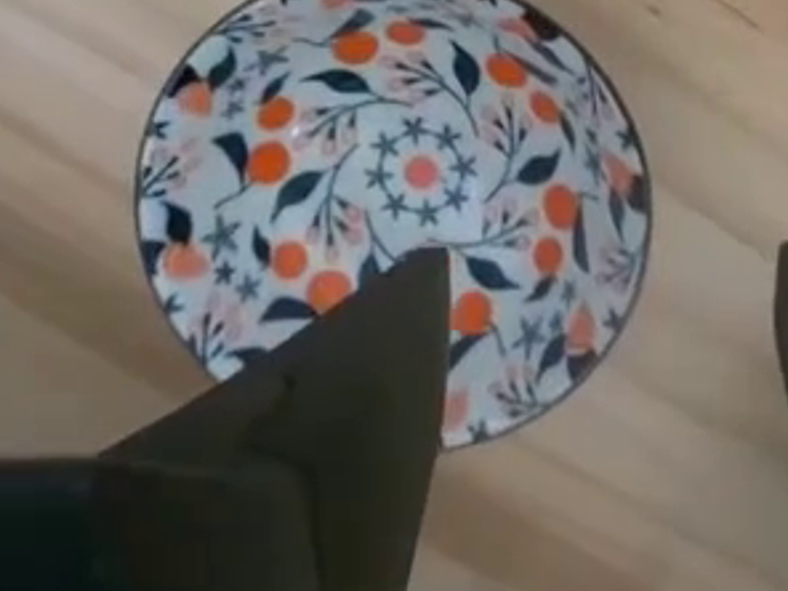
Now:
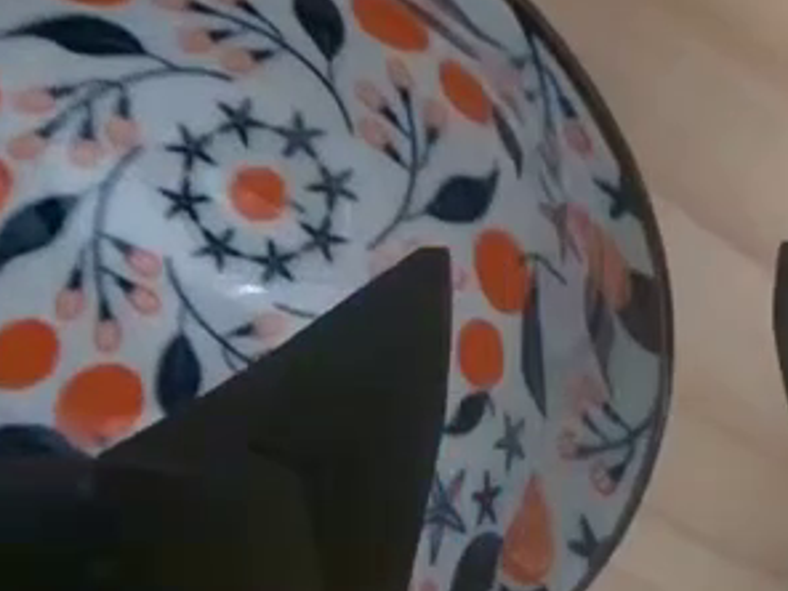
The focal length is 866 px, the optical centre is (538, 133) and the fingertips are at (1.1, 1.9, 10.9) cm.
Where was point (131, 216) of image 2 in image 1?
[348, 186]
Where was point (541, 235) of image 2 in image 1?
[583, 180]
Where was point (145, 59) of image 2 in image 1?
[367, 95]
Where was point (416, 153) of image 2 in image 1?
[513, 145]
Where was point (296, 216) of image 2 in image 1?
[442, 185]
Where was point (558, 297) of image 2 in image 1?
[597, 209]
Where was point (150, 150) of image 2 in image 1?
[362, 146]
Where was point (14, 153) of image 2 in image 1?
[293, 146]
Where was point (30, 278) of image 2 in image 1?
[294, 218]
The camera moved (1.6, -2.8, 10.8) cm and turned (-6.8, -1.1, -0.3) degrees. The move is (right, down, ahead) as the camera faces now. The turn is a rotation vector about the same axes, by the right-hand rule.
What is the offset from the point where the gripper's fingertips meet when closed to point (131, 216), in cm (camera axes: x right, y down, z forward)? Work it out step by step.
In image 1: (348, 186)
Lens distortion: small
Corrected for the turn = (348, 186) rotated by (6.8, 1.1, 0.3) degrees = (365, 82)
Parallax in x = 365 - 131 = 234 px
Pixels from centre = 365 - 538 = -173 px
Depth = (focal length × move right - pixels from centre × move ahead) / parallax = (866 × 1.6 - (-173) × 10.8) / 234 = (1385.6 - (-1868.4)) / 234 = 3254 / 234 = 13.9 cm
Right of the camera = (x - centre x) × depth / focal length = (131 - 538) × 13.9 / 866 = -6.5 cm
Down from the camera = (y - centre y) × depth / focal length = (216 - 133) × 13.9 / 866 = 1.3 cm
Offset = (right, down, depth) - fingertips = (-6.5, 1.3, 13.9) - (1.1, 1.9, 10.9) = (-7.6, -0.6, 3.0) cm
Between the fingers? no
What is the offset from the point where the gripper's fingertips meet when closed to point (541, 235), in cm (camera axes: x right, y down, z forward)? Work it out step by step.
In image 1: (583, 180)
Lens distortion: small
Corrected for the turn = (583, 180) rotated by (6.8, 1.1, 0.3) degrees = (600, 77)
Parallax in y = 77 - 235 = -158 px
Pixels from centre = 77 - 133 = -56 px
Depth = (focal length × move down - pixels from centre × move ahead) / parallax = (866 × (-2.8) - (-56) × 10.8) / (-158) = (-2424.8 - (-604.8)) / (-158) = -1820 / (-158) = 11.5 cm
Right of the camera = (x - centre x) × depth / focal length = (541 - 538) × 11.5 / 866 = 0.0 cm
Down from the camera = (y - centre y) × depth / focal length = (235 - 133) × 11.5 / 866 = 1.4 cm
Offset = (right, down, depth) - fingertips = (0.0, 1.4, 11.5) - (1.1, 1.9, 10.9) = (-1.1, -0.5, 0.6) cm
Between the fingers? maybe
